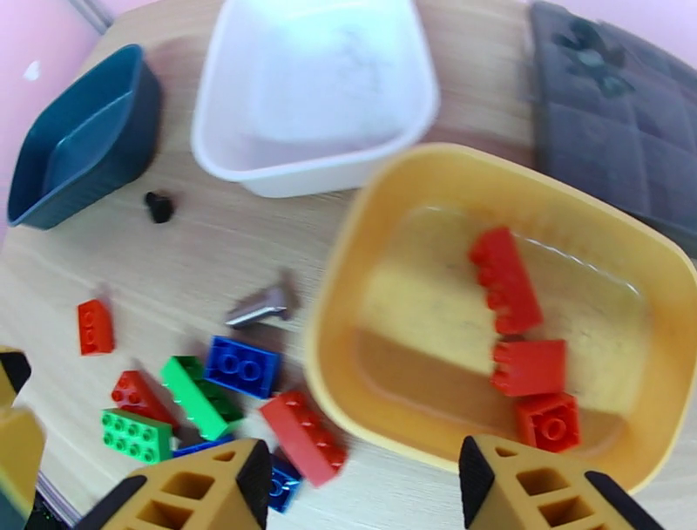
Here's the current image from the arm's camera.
In which horizontal direction in the image should the gripper be moved to increase its clearance from the white container at pixel (x=315, y=89)?
Right

Looking at this photo, which direction (right or left) should the gripper shift to avoid the yellow container at pixel (x=400, y=337)?
Left

Which way — right or left — should the gripper move to line up with the red lego at pixel (x=306, y=442)?
Left

Tell me whether the yellow container at pixel (x=400, y=337) needs to go down or up in the image to reach the red lego at pixel (x=306, y=442).
Down

